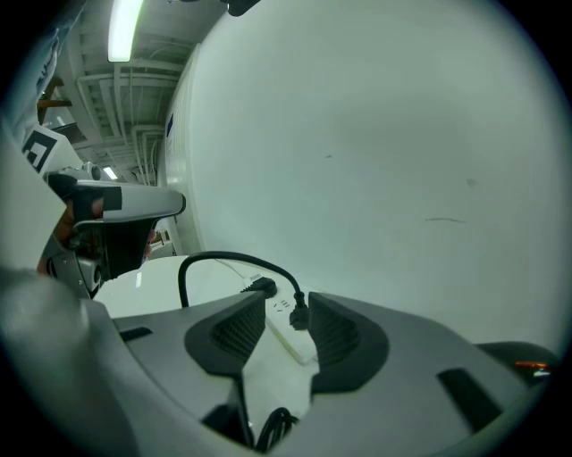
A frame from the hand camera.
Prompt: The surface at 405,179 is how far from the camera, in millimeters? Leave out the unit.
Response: 130

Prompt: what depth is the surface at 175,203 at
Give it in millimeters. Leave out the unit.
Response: 110

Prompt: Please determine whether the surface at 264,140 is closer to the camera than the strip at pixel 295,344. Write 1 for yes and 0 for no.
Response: 0

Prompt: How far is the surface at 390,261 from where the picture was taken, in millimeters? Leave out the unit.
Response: 162

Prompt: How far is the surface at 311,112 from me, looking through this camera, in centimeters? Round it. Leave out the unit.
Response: 17

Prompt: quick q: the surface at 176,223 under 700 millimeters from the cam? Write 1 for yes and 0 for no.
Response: 0

